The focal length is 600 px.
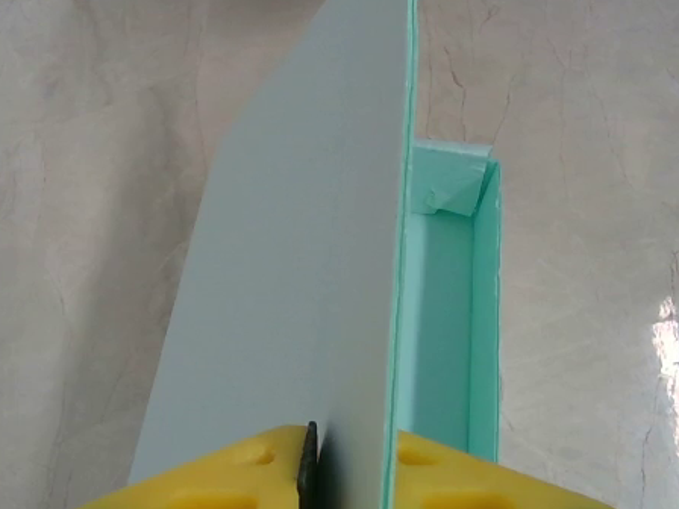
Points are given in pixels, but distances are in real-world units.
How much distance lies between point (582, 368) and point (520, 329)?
2.6 centimetres

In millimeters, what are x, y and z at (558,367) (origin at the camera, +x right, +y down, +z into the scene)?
(81, 42, 223)

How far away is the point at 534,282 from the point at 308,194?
14.7 cm

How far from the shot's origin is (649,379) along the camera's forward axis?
0.219m

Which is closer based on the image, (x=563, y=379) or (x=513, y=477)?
(x=513, y=477)

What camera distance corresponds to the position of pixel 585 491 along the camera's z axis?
0.668 ft

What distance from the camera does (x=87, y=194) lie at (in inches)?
10.53

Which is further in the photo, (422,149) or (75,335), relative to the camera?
(75,335)

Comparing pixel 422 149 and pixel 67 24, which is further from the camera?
pixel 67 24

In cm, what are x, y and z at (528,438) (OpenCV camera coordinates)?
(6.7, 6.5, 21.2)

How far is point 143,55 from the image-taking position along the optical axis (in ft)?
0.996

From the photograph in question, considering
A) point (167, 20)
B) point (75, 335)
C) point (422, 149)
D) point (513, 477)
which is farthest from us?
point (167, 20)

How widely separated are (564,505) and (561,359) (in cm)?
16.8

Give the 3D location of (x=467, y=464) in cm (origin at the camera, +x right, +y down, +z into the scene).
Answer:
(1.6, 2.7, 7.6)

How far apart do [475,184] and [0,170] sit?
0.713ft

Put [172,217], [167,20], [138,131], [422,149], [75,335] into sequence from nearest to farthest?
[422,149] → [75,335] → [172,217] → [138,131] → [167,20]

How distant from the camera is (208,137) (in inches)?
10.95

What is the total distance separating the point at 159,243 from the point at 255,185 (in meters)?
0.117

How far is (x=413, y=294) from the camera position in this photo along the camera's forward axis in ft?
0.767

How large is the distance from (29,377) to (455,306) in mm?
168

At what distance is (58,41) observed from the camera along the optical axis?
12.25 inches

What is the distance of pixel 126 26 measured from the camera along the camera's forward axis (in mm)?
314

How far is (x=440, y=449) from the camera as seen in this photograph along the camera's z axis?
81mm
